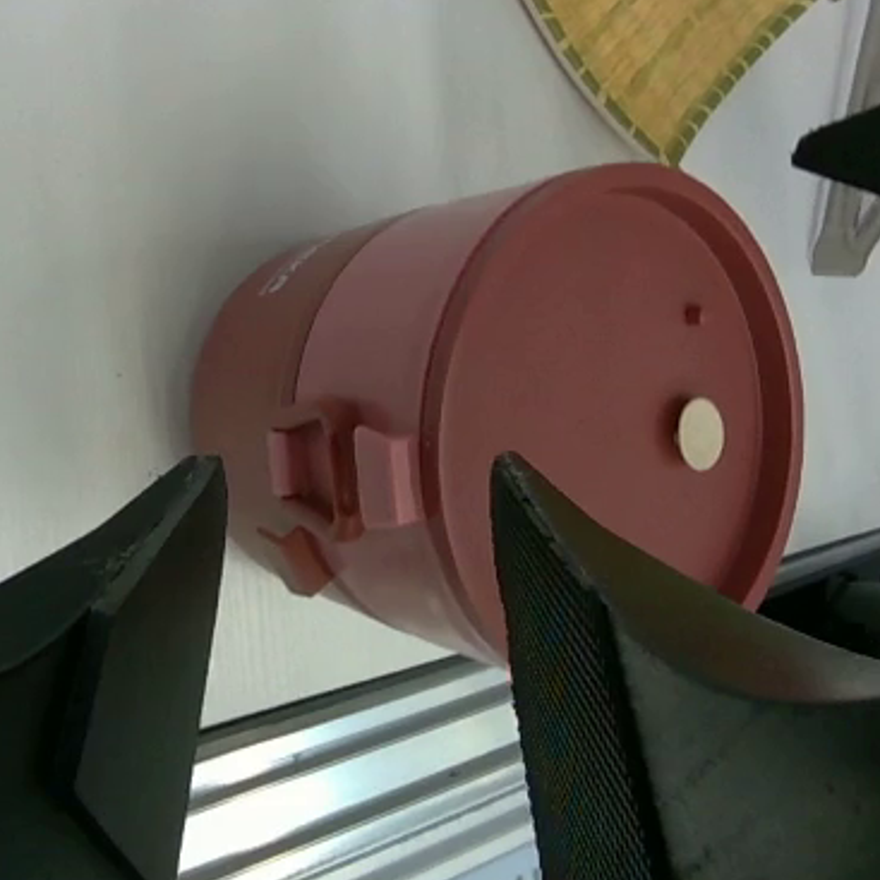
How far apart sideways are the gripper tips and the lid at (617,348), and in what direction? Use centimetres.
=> Maybe 7.3 centimeters right.
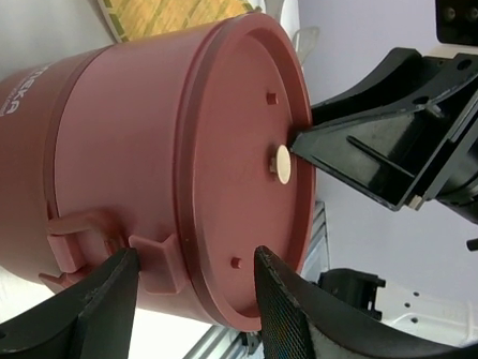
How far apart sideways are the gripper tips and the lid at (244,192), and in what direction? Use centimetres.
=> Maybe 2.4 centimeters right.
